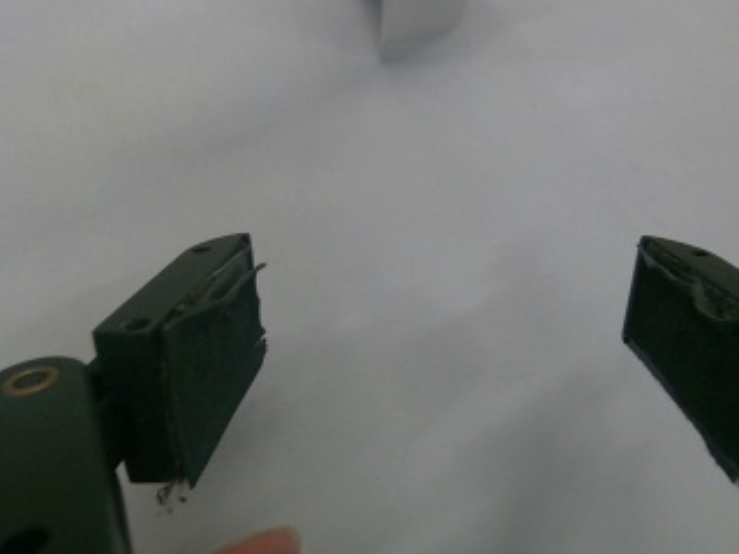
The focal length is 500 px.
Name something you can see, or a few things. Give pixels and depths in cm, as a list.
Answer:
- carton [419, 26]: 17.4 cm

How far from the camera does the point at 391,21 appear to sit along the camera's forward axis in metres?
0.167

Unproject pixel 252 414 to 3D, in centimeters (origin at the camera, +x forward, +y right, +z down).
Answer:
(11.0, -2.5, 3.0)

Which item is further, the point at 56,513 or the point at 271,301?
the point at 271,301

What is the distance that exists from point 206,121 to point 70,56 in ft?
0.149

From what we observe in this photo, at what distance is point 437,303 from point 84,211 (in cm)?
9.1

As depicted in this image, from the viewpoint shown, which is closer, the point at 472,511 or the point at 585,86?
the point at 472,511

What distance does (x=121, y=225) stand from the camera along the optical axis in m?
0.128

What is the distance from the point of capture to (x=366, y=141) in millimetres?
152

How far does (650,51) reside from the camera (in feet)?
0.644

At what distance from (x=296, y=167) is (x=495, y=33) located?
0.102 metres

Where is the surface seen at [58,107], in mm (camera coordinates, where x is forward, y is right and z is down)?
(143, -85, -47)

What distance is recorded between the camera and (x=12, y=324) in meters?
0.113

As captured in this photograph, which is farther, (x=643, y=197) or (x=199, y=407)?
(x=643, y=197)

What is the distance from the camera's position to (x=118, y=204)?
131 mm

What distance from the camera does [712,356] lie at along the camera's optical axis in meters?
0.070

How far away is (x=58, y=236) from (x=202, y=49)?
7.6 cm

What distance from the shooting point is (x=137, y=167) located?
0.451ft
